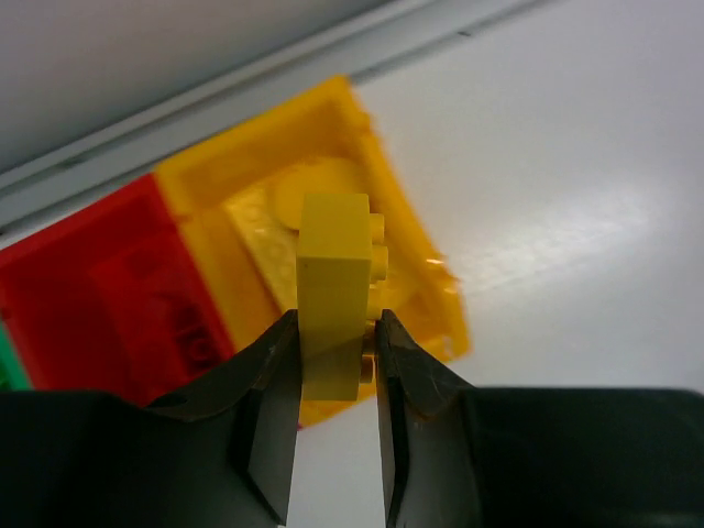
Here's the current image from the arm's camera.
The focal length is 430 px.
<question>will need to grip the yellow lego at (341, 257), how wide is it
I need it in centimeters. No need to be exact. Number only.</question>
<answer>2</answer>
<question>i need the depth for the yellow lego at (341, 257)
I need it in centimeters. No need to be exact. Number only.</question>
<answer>11</answer>
